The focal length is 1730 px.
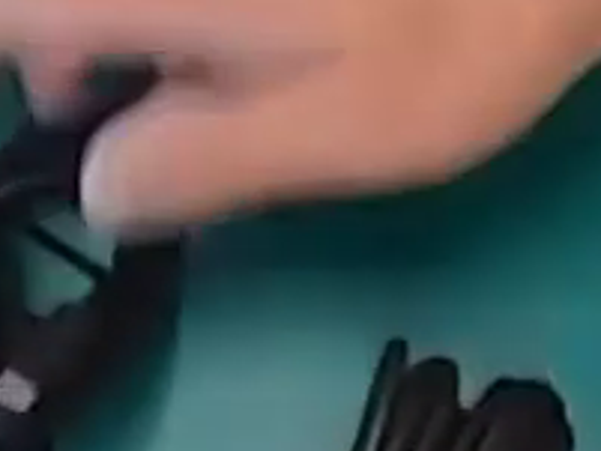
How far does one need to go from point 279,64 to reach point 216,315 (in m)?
0.090

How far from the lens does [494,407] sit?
0.309 meters

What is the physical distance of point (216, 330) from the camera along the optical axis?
37.1 cm

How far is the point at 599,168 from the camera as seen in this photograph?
14.38 inches

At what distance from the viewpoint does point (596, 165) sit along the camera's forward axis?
0.365m

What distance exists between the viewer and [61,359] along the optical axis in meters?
0.313

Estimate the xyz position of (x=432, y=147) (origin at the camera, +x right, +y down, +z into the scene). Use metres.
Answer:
(0.023, -0.014, 0.302)

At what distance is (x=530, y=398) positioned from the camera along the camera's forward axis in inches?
12.22

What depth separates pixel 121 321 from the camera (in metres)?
0.326

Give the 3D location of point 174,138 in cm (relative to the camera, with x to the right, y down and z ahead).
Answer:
(-2.2, -1.5, 30.1)

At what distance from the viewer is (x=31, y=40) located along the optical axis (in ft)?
1.013

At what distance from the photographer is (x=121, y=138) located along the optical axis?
30.3cm

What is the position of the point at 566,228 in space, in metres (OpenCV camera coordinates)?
(0.057, 0.001, 0.369)
